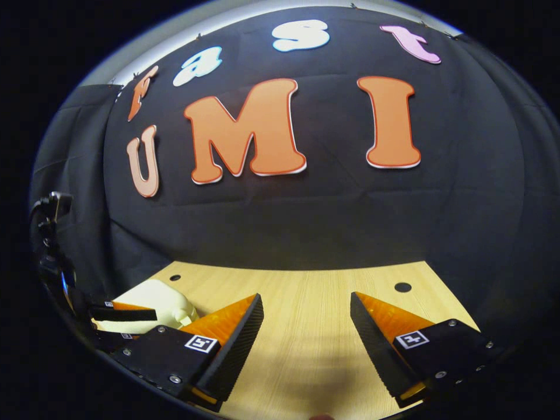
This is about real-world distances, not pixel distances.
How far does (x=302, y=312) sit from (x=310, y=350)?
130mm

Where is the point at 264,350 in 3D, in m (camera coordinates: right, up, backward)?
(-0.046, -0.340, -0.295)

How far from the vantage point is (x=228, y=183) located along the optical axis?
20.16 inches

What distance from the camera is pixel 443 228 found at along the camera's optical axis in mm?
411

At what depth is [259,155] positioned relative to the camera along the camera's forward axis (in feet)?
1.504

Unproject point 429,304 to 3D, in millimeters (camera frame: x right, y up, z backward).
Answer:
(368, -274, -299)

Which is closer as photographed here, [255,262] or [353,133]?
[353,133]

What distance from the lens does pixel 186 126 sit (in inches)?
18.90

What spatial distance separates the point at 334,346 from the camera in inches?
10.82

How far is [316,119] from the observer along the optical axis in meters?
0.396

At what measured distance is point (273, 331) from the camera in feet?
1.151

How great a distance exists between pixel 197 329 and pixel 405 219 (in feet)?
1.759

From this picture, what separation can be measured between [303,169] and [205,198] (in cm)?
31.5

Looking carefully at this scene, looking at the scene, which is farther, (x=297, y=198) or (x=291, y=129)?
(x=297, y=198)

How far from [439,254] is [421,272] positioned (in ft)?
0.361

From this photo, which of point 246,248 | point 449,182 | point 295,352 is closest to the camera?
point 295,352

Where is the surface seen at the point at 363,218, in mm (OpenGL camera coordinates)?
(222, -25, -466)

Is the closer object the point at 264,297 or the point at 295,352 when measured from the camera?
the point at 295,352

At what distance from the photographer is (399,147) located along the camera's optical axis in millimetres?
369

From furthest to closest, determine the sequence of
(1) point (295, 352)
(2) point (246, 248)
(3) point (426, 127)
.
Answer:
(2) point (246, 248), (3) point (426, 127), (1) point (295, 352)

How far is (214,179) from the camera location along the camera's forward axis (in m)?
0.516

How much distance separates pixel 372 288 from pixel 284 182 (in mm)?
412

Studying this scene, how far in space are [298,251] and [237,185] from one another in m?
0.286
